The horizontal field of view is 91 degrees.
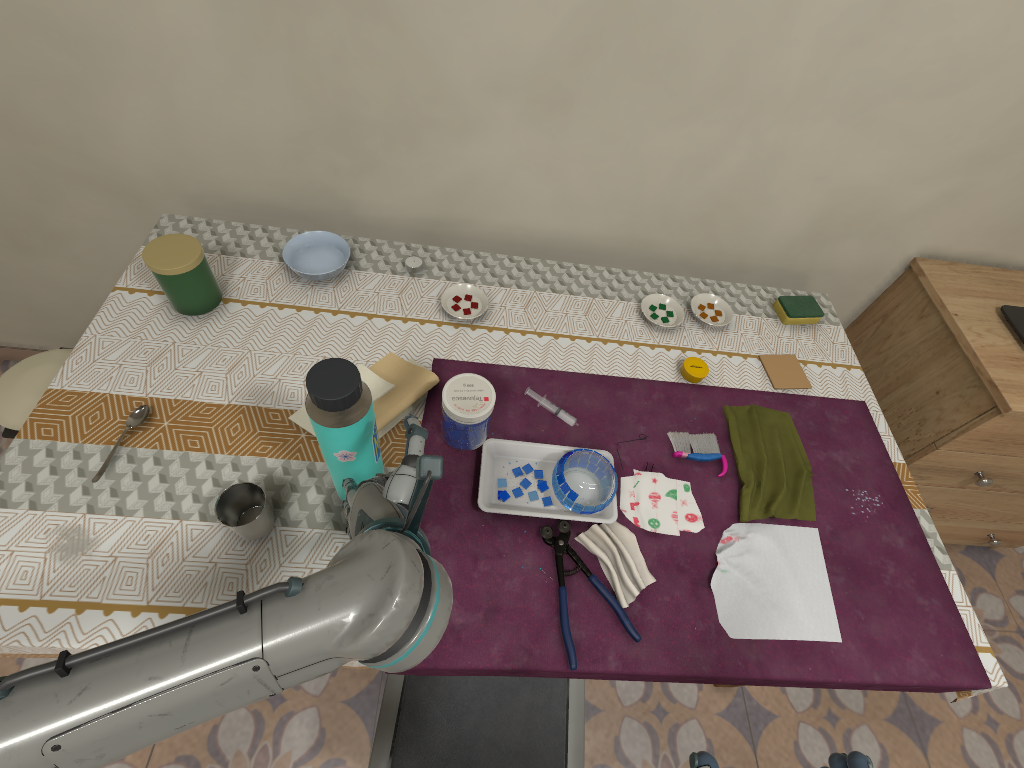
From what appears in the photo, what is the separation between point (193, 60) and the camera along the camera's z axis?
0.93m

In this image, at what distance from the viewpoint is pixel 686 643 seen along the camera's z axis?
75.6cm

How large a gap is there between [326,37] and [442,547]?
2.941 feet

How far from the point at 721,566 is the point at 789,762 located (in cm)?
96.3

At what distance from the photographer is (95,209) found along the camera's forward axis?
1199 mm

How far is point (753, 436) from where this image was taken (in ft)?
3.22

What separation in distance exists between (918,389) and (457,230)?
1181 mm

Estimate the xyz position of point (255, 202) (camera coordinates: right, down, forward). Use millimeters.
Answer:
(-594, -420, 1173)

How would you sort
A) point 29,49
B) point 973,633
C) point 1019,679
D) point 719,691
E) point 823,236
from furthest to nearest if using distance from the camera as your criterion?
point 1019,679 > point 719,691 > point 823,236 > point 29,49 > point 973,633

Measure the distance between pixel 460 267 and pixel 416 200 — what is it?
18.7 cm

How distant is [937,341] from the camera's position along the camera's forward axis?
1.19m

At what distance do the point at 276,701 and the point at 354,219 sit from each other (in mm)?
1208

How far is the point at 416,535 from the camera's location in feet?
1.35

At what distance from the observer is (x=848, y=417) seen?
1048 millimetres

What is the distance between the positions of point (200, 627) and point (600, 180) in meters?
1.07

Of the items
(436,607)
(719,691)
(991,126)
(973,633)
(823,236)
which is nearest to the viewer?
(436,607)

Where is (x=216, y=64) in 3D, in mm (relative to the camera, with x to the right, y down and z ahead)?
(-543, -587, 931)

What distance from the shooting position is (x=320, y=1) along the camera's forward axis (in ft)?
2.78

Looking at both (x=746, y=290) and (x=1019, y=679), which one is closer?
(x=746, y=290)

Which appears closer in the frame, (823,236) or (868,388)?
(868,388)

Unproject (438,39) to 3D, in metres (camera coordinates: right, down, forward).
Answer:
(-0.129, -0.605, 0.889)

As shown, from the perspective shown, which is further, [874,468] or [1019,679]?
[1019,679]

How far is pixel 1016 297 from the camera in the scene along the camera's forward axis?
1.22 m
